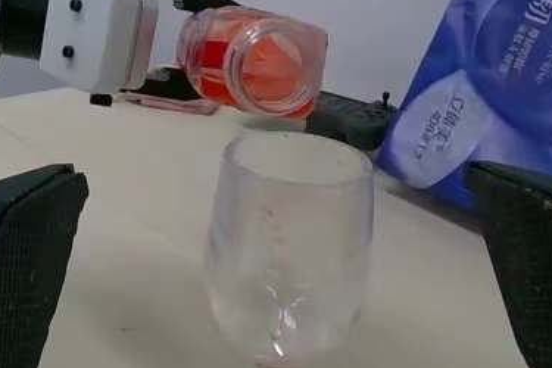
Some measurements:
[request] How far off is the bottle from whoever took this picture in m? Digits only.
[reply] 0.242
[request] how wide would u say the bottle is
Report lengths in m. Digits only.
[reply] 0.042
